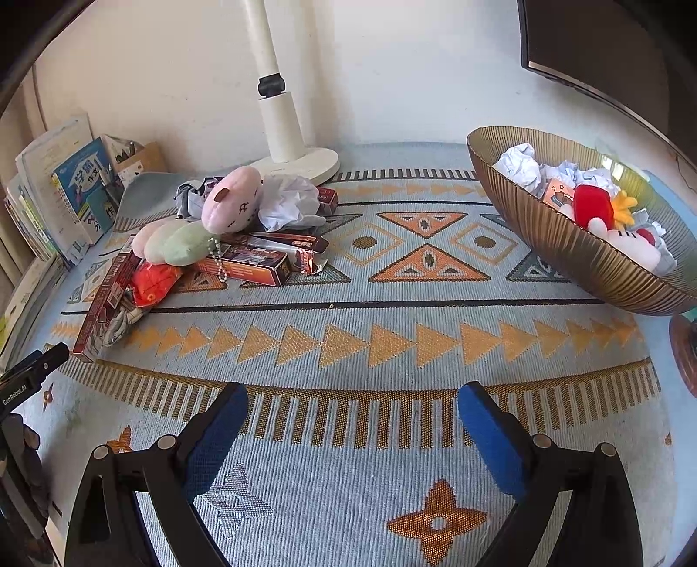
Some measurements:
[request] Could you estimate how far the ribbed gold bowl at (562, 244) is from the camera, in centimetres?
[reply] 11.2
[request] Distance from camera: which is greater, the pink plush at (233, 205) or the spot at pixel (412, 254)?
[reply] spot at pixel (412, 254)
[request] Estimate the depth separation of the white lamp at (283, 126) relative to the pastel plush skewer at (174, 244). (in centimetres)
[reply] 11.5
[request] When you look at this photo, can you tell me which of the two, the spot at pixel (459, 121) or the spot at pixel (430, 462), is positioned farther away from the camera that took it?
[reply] spot at pixel (459, 121)
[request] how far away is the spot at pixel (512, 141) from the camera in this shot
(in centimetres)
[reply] 21.7
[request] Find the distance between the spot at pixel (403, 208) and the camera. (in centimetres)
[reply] 24.1
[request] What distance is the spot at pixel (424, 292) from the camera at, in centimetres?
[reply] 17.3
